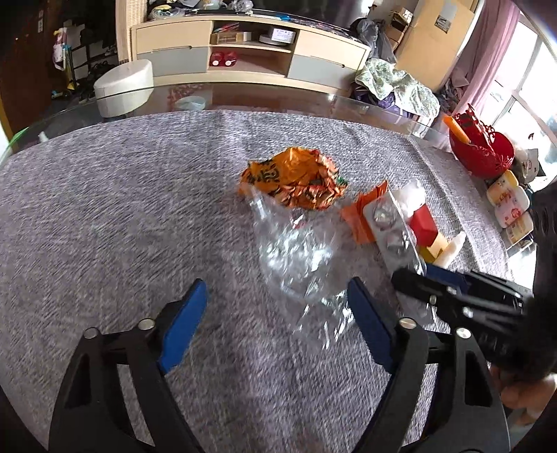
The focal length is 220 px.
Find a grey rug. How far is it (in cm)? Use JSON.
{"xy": [113, 214], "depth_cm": 14.0}
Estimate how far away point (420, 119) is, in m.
1.28
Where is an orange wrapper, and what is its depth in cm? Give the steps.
Pixel: (300, 176)
Endpoints: (281, 203), (311, 149)
Span in pixels = √((311 − 281)² + (203 − 149)²) = 62 px
Physical span ≈ 4.3 cm
Depth = focal length × physical span ÷ span in pixels = 220 × 4.3 ÷ 62 = 15.3 cm
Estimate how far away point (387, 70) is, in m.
1.12
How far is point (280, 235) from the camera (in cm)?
16.0
